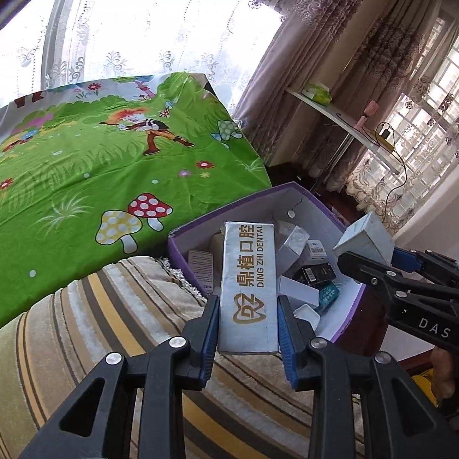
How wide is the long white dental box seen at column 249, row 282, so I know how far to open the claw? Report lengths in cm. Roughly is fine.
3 cm
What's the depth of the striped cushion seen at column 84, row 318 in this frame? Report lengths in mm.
Roughly 122 mm from the viewpoint.
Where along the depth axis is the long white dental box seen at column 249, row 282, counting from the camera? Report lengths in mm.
The long white dental box seen at column 249, row 282 sits about 117 mm away.
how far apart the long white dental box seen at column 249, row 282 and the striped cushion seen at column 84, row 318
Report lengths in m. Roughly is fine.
About 0.13 m.
